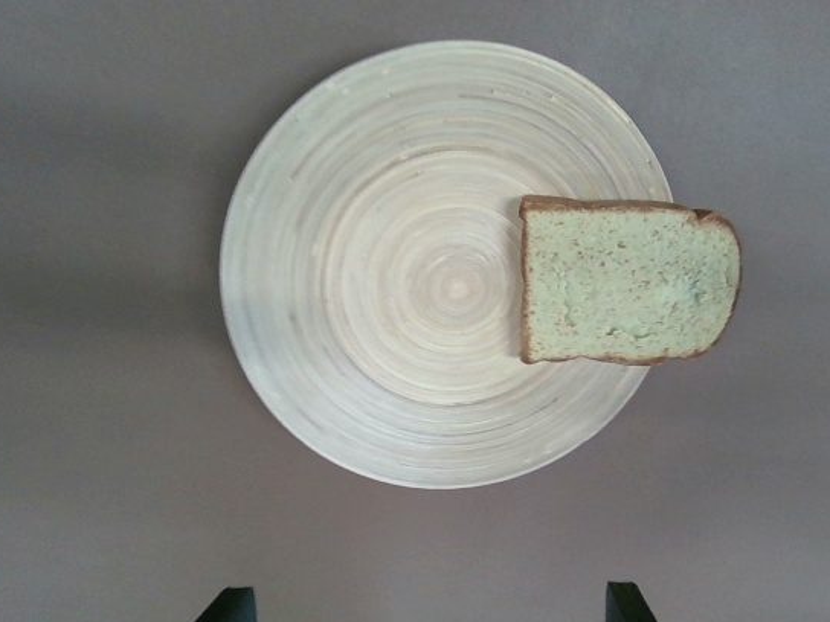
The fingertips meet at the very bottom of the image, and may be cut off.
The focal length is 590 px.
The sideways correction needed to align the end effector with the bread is eleven centimetres to the right.
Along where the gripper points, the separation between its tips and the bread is twenty-three centimetres.
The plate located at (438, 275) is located twenty-eight centimetres from the end effector's fingertips.
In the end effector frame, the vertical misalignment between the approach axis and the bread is ten centimetres up.
